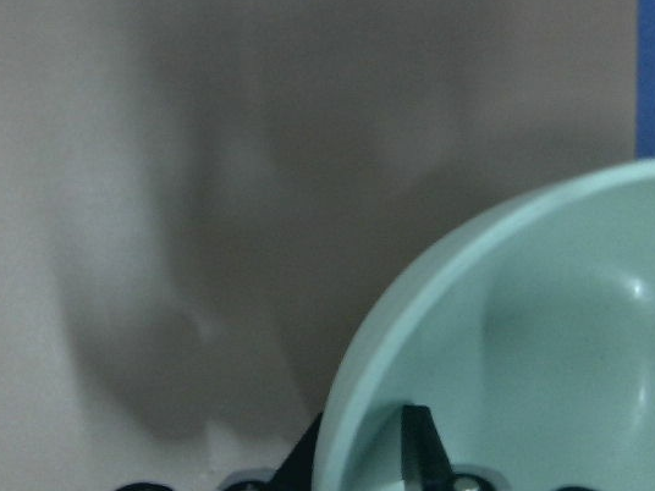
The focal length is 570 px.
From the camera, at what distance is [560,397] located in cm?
15.3

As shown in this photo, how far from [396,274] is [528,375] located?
0.044m

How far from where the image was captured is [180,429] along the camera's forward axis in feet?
0.488

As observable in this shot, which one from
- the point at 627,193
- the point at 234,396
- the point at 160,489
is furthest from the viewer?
the point at 234,396

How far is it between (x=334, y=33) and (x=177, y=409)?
0.103m

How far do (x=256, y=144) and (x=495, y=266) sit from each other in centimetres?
6.5

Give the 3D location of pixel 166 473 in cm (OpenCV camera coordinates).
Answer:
(-4.3, 6.0, 15.1)

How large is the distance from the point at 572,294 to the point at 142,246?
0.110m

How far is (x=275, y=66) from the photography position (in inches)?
5.31

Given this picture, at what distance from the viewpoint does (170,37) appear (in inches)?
5.10

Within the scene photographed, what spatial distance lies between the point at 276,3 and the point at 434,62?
41mm

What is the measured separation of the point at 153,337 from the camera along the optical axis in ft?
0.469

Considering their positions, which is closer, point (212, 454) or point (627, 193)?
point (627, 193)

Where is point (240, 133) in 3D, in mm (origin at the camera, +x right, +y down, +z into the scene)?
(-21, -27, 137)

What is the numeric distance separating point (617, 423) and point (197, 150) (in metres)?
0.131

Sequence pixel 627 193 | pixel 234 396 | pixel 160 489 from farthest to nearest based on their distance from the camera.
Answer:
pixel 234 396
pixel 627 193
pixel 160 489

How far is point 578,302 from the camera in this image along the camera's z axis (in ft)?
0.487

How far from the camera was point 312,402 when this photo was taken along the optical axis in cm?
15.3

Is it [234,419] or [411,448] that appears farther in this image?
[234,419]

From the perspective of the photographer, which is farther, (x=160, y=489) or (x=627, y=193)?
(x=627, y=193)

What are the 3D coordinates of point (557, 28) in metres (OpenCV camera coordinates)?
(0.059, -0.055, 0.144)

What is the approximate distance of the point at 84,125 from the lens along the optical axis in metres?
0.131

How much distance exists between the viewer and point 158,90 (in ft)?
0.432
